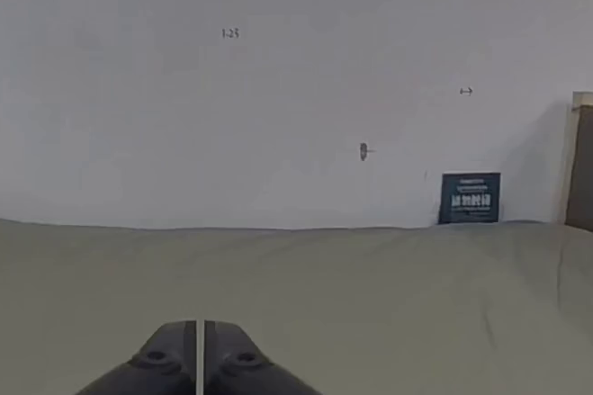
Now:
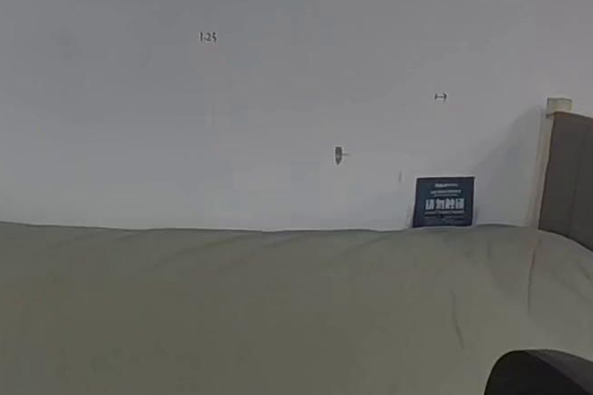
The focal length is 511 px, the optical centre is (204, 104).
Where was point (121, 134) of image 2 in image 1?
[143, 133]
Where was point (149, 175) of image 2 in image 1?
[172, 173]
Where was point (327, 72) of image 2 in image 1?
[352, 68]
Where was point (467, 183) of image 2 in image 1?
[493, 178]
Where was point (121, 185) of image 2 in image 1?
[143, 184]
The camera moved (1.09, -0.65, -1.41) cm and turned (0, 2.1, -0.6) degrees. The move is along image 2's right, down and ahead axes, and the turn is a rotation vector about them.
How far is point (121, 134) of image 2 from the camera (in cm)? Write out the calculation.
Same point in image 1: (143, 133)
Lens distortion: small
Corrected for the turn = (143, 133) rotated by (0, -2.1, 0.6) degrees = (124, 132)
Parallax in x = 124 - 121 = 3 px, too small to triangulate
Depth ≈ 125.0 cm
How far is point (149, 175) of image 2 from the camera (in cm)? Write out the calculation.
Same point in image 1: (172, 173)
Lens distortion: small
Corrected for the turn = (172, 173) rotated by (0, -2.1, 0.6) degrees = (152, 173)
Parallax in x = 152 - 149 = 3 px, too small to triangulate
Depth ≈ 125.9 cm
